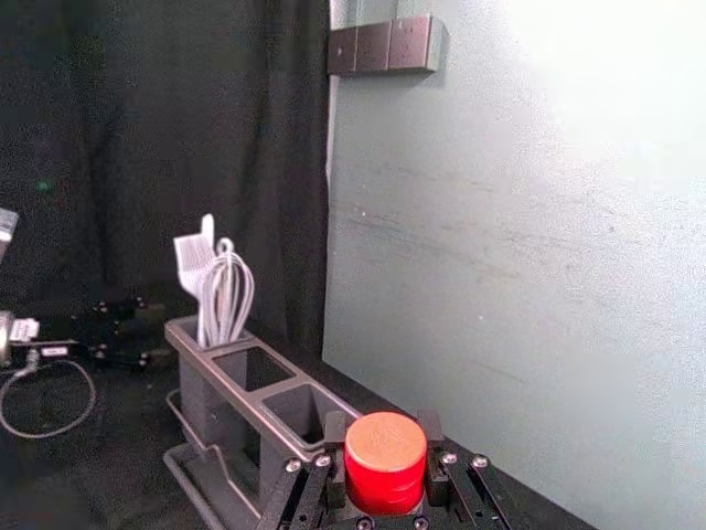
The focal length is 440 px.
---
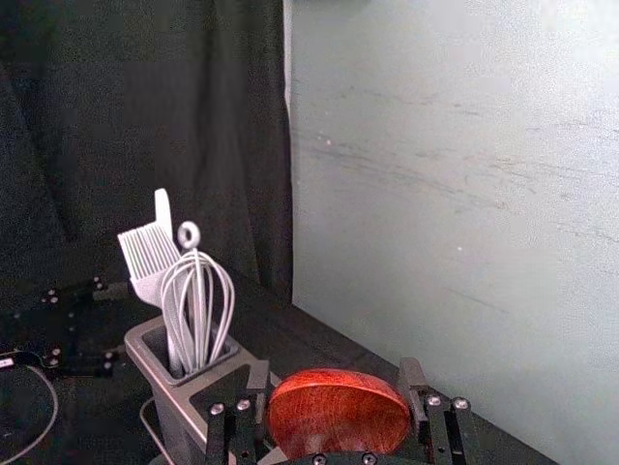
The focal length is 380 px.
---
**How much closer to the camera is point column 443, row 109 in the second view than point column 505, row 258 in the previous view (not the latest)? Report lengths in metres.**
0.127

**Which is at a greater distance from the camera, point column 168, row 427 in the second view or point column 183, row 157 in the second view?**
point column 183, row 157 in the second view

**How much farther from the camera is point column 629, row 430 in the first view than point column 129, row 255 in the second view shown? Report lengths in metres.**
0.420

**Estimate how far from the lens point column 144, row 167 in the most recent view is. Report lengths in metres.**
0.779

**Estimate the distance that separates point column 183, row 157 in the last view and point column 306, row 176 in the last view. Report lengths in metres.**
0.277

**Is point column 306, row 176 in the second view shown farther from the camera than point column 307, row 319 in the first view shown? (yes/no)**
No

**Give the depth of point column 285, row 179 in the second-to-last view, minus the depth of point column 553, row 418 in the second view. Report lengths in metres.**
0.332

